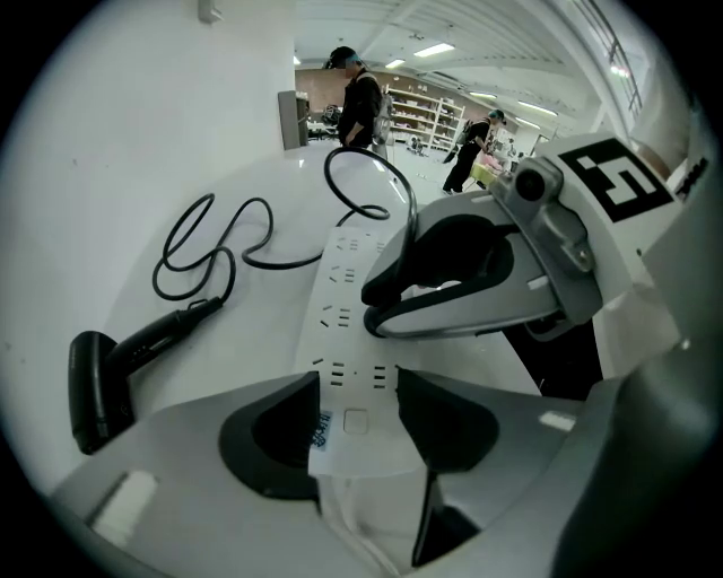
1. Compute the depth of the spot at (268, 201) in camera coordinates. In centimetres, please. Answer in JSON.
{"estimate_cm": 27.9}
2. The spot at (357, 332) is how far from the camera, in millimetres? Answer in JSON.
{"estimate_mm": 129}
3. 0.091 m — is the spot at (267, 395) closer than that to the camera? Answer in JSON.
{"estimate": true}
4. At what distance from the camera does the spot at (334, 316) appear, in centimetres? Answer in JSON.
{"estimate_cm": 13.6}
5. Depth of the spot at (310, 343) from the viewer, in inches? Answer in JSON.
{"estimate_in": 4.8}
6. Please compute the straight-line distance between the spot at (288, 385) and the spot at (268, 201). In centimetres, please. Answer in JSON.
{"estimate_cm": 33.4}
